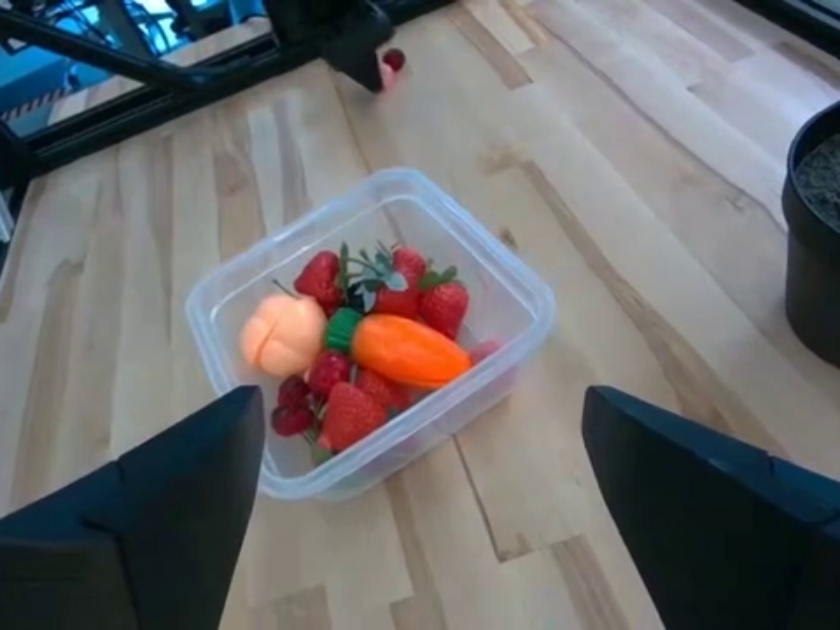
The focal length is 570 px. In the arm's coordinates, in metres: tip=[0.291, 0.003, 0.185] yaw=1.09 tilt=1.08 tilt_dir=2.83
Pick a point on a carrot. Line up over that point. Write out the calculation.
Carrot: at (394, 347)
Where the gripper would land: (540, 624)
Offset right in the picture ~ -0.054 m
Offset up in the picture ~ 0.136 m
Picture right, in the arm's axes = (cos(yaw), sin(yaw)) = (cos(1.09), sin(1.09)) = (0.462, 0.887)
Picture up, in the arm's axes = (-sin(yaw), cos(yaw)) = (-0.887, 0.462)
Move = offset right * picture right + offset up * picture up = -0.054 * (0.462, 0.887) + 0.136 * (-0.887, 0.462) = (-0.146, 0.015) m
Goal = tip + move = (0.291, 0.003) + (-0.146, 0.015) = (0.145, 0.018) m
Distance to move = sqrt((-0.146)**2 + 0.015**2) = 0.147 m
Lined up already (within 0.02 m)? 0.147 >= 0.02, so no
